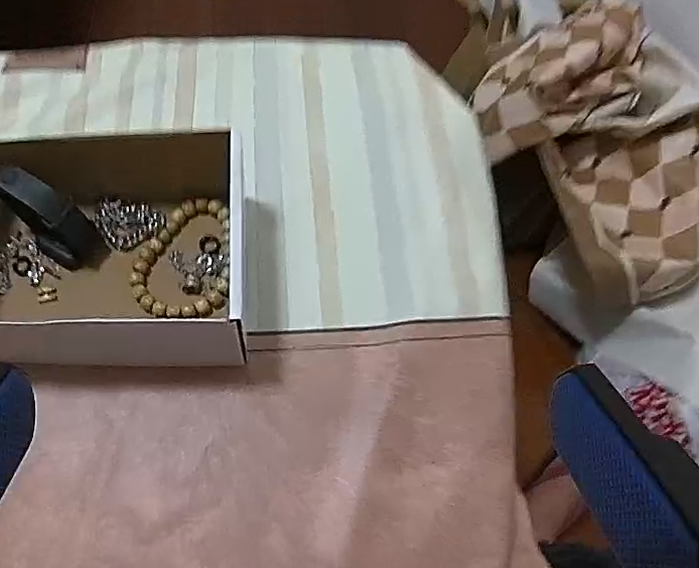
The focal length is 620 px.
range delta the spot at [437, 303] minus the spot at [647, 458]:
11.4 inches
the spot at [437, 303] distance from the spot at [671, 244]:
17.3 inches
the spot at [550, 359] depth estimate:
33.0 inches
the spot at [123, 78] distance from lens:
17.0 inches
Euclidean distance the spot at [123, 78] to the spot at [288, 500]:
12.8 inches
